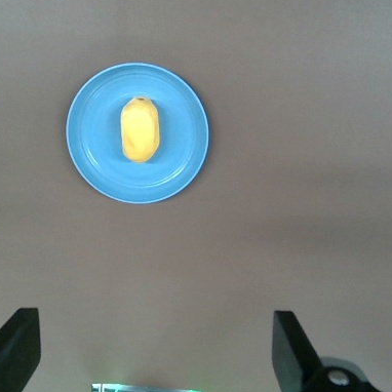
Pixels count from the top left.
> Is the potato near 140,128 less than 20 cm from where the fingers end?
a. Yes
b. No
b
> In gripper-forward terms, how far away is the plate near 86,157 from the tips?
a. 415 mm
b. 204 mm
a
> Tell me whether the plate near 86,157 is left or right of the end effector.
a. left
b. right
a
